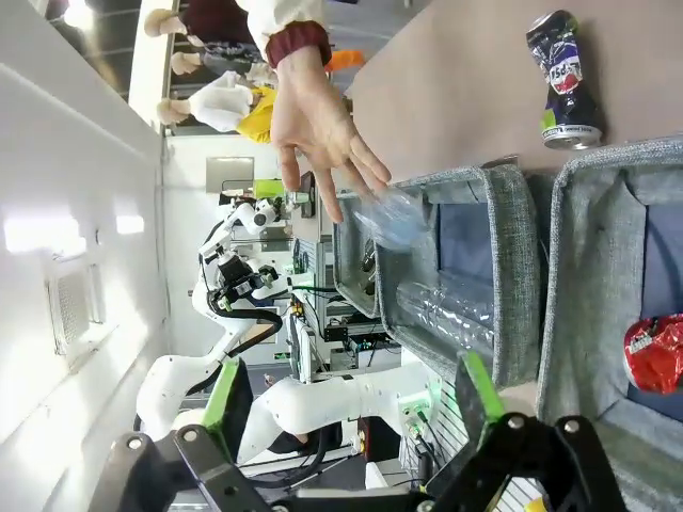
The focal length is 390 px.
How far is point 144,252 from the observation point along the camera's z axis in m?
4.283

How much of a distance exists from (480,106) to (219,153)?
16.865 feet

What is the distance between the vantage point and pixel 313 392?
853mm

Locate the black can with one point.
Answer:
[562,80]

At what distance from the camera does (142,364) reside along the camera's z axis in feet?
12.401

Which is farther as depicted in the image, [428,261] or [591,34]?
[428,261]

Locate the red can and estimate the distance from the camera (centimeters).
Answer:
[655,351], 19.5 centimeters

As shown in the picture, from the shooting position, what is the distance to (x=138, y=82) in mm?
4576

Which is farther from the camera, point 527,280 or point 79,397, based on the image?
point 79,397

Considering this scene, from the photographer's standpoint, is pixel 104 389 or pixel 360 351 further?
pixel 104 389

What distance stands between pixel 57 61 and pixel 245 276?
2.669 m

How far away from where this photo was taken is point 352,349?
2265 mm

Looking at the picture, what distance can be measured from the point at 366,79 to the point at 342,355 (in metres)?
1.726

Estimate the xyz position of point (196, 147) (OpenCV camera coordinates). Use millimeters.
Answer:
(-2023, -1620, 4967)

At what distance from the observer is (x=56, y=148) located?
219.6cm

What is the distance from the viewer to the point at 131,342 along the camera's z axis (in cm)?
356.8

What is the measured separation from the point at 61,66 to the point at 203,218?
10.368 feet

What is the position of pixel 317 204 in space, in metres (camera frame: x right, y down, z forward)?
(-0.133, -0.322, 2.063)

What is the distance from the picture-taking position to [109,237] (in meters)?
3.247
